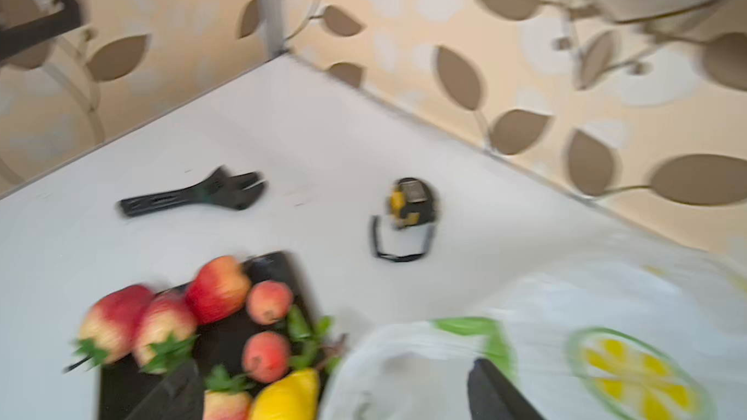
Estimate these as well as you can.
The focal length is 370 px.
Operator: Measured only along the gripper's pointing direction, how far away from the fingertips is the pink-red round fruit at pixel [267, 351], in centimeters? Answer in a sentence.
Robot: To be level with the pink-red round fruit at pixel [267, 351], the gripper must still advance 17.0 cm.
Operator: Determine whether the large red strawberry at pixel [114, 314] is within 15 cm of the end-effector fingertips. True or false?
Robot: False
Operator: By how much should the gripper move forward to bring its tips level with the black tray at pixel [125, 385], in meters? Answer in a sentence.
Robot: For the fingertips to be even with the black tray at pixel [125, 385], the arm must advance 0.160 m.
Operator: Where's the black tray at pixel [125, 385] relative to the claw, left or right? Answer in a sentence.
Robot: From the hand's current position, the black tray at pixel [125, 385] is to the left.
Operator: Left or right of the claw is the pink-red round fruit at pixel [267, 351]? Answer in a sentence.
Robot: To line up with the pink-red round fruit at pixel [267, 351], the gripper must shift left.
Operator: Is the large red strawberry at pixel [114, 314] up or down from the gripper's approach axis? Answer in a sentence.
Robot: For pointing at the large red strawberry at pixel [114, 314], the required vertical shift in the tool frame is down.
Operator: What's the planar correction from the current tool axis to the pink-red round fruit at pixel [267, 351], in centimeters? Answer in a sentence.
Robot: Aligning the claw with the pink-red round fruit at pixel [267, 351] in the gripper's frame takes 6.0 cm left and 20.4 cm down.
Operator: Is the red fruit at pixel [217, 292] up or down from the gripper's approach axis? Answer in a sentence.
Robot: In the tool frame, pointing straight at the red fruit at pixel [217, 292] requires the gripper to move down.
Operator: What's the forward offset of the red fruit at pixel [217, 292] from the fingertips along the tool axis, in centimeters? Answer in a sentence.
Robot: Measured along the approach axis, the fingertips are short of the red fruit at pixel [217, 292] by 21.6 cm.
